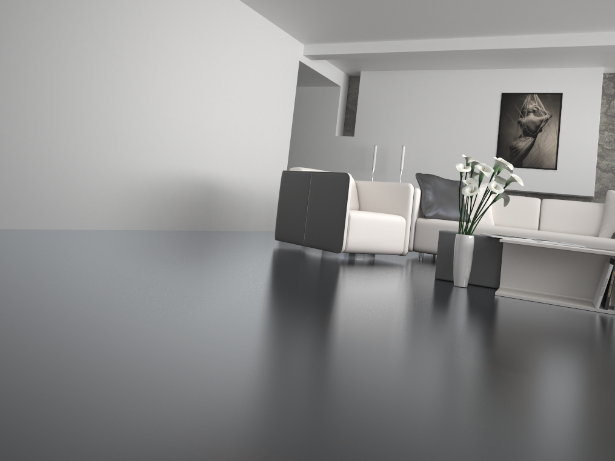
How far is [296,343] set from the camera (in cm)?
155

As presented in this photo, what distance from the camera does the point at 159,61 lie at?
461cm

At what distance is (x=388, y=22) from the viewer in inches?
225

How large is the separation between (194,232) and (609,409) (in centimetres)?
424

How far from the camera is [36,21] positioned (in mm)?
3534

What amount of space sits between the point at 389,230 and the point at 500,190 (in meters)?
1.44

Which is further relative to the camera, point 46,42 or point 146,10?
point 146,10

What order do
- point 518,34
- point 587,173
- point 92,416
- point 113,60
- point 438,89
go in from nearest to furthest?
point 92,416
point 113,60
point 518,34
point 587,173
point 438,89

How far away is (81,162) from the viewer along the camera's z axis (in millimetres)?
4059

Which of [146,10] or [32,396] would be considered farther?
[146,10]

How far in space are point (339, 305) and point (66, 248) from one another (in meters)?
1.67

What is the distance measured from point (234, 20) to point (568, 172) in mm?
4518

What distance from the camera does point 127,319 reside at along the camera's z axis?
1.59 meters

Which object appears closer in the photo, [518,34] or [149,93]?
[149,93]

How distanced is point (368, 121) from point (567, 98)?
2.70 meters

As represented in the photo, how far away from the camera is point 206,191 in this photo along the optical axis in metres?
5.49

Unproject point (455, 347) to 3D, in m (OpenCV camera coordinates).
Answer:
(0.46, 0.36, 1.71)

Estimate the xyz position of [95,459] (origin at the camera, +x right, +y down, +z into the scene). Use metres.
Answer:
(-0.30, 0.32, 0.80)

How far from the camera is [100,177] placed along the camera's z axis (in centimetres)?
424

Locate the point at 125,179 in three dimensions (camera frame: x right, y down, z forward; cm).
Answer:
(-154, -43, 448)

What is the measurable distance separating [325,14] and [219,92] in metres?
1.49

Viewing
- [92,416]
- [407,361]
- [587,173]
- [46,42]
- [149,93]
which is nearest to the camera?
[92,416]

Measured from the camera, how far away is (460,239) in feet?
10.6
